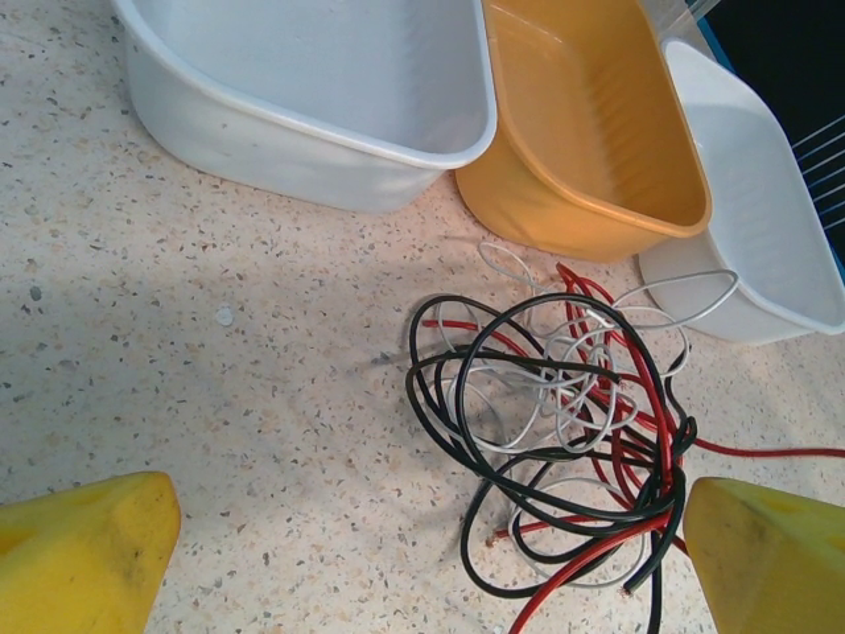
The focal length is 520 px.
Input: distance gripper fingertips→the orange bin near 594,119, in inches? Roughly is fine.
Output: 15 in.
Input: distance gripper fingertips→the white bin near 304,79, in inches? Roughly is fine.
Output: 10 in.
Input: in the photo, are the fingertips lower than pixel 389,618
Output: No.
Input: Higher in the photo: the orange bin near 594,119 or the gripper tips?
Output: The orange bin near 594,119.
